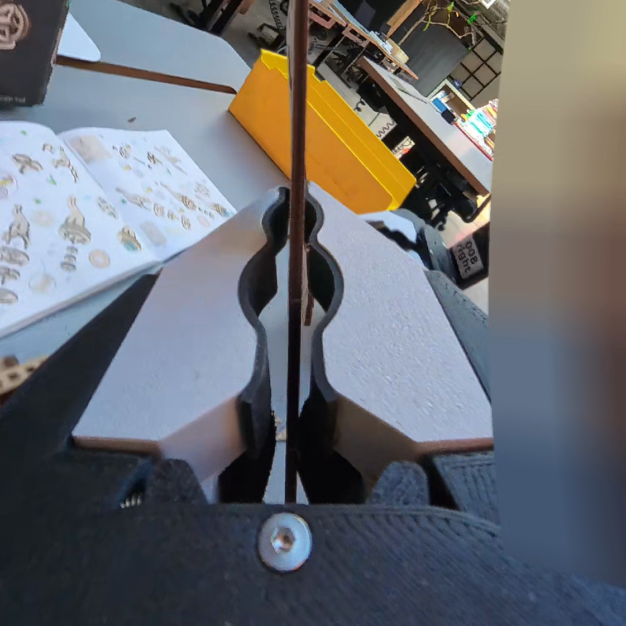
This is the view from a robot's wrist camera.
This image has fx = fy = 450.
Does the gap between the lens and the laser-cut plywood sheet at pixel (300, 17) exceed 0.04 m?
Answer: yes
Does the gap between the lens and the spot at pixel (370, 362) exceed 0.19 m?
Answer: no
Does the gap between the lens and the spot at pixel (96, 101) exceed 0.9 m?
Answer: no
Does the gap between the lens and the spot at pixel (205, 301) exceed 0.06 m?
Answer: yes
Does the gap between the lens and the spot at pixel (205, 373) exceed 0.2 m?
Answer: no
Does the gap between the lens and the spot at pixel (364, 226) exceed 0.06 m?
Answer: yes
